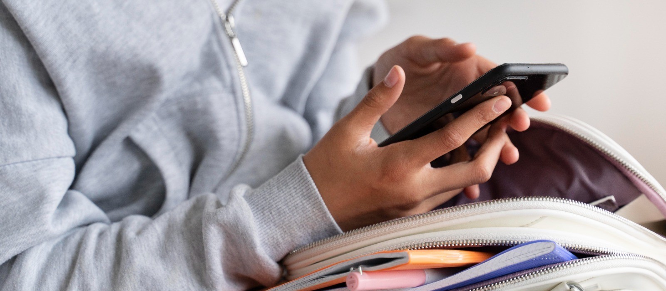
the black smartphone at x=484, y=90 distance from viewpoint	33 cm
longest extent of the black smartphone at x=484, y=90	14 cm
